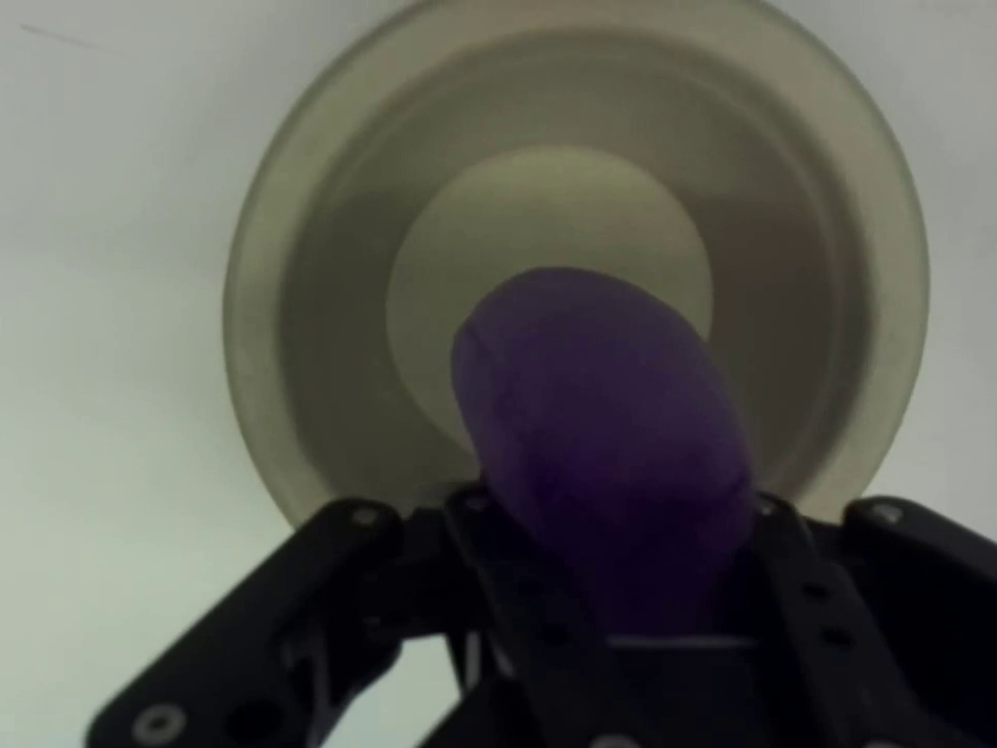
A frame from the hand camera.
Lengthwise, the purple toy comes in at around 6.6 cm.
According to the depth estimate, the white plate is 17.5 cm from the camera.
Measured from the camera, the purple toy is 13.0 cm away.
